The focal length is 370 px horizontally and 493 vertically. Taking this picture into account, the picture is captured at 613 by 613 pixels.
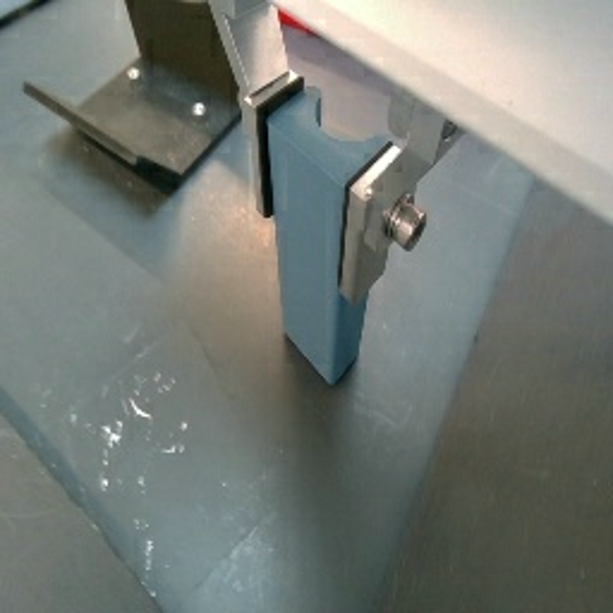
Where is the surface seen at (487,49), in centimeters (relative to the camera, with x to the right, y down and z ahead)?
(3.4, -3.5, 6.7)

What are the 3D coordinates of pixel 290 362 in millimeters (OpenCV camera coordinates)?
(-4, 23, 201)

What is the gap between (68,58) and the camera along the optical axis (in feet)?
1.15

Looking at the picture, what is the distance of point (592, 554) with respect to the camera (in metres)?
0.11

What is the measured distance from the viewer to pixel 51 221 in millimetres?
255

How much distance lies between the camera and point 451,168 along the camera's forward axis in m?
0.26

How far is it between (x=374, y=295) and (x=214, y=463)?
114mm

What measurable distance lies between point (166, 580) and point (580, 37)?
0.18 meters

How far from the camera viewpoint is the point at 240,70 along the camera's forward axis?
0.12m

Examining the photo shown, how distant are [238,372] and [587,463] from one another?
0.15 m

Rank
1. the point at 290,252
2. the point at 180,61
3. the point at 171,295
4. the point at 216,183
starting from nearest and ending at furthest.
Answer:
the point at 290,252
the point at 171,295
the point at 216,183
the point at 180,61

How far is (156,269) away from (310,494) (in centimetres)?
13.9

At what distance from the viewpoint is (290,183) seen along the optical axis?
0.426 feet

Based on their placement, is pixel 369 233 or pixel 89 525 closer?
pixel 369 233

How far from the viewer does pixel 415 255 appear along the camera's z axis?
0.757 feet

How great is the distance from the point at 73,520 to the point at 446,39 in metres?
0.18

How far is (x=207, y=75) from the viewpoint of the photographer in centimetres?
29.7

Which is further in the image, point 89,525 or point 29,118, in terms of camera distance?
point 29,118

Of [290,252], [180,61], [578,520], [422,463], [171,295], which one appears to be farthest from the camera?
[180,61]

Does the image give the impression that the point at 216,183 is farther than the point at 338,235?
Yes

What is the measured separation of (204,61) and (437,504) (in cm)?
27.9

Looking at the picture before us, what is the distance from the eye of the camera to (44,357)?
0.21m

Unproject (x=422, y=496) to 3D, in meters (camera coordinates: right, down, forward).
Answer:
(0.053, 0.062, 0.160)
